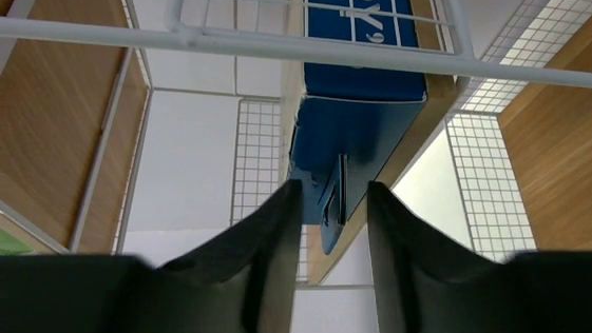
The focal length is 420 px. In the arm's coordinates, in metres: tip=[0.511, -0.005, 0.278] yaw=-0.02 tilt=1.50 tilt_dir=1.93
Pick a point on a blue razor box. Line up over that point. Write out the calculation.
Blue razor box: pixel (355, 113)
Going straight down, the gripper lands at: (327, 180)
Gap right in the image ≈ 0.042 m
Gap up in the image ≈ 0.010 m
Image right, in the arm's axes = (cos(yaw), sin(yaw)) = (cos(-0.02), sin(-0.02)) = (1.000, -0.020)
Image up, in the arm's axes = (-sin(yaw), cos(yaw)) = (0.020, 1.000)
Move = gap right × image right + gap up × image up = 0.042 × (1.000, -0.020) + 0.010 × (0.020, 1.000) = (0.042, 0.009) m
Target = tip + move = (0.511, -0.005) + (0.042, 0.009) = (0.553, 0.004) m
Length of the move = √(0.042² + 0.009²) = 0.043 m
Lined up before moving (within 0.02 m)? 0.043 ≥ 0.02, so no
